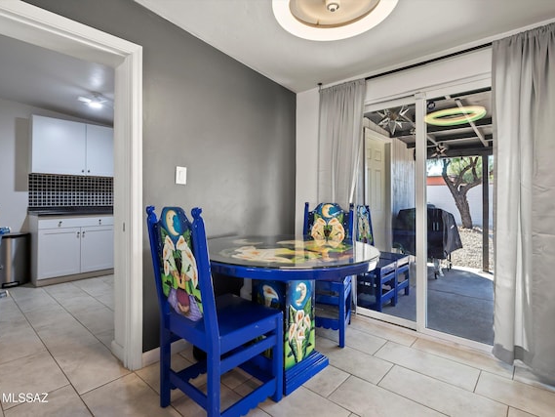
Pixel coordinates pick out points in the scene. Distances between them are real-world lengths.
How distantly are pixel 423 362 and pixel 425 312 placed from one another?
1.72 feet

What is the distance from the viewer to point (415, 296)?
8.37 ft

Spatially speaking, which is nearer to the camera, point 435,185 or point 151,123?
point 151,123

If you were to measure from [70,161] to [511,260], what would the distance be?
4943 millimetres

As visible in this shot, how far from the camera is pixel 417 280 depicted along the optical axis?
2406 mm

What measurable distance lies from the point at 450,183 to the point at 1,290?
4.84m

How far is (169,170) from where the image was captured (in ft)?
6.51

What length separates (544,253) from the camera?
69.3 inches

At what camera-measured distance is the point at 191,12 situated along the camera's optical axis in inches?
73.7

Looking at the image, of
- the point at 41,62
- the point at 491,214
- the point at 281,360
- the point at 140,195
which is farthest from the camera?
the point at 41,62

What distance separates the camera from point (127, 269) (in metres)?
1.79

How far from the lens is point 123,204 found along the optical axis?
1821 millimetres

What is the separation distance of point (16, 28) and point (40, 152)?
9.17 feet

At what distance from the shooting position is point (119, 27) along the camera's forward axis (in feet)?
5.62

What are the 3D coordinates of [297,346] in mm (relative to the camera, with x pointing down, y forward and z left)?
(839, 1722, -118)

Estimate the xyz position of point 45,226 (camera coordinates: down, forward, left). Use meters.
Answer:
(0.22, 3.48, 2.88)

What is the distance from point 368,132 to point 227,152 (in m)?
1.42

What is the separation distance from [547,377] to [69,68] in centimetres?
448

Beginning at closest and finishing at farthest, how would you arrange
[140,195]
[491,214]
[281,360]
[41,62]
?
[281,360], [140,195], [491,214], [41,62]

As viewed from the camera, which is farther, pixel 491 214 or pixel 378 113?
pixel 378 113

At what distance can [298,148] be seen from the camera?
10.4 ft

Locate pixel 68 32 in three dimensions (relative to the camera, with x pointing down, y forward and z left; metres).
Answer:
(-0.94, 1.49, 1.11)

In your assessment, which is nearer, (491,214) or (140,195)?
(140,195)
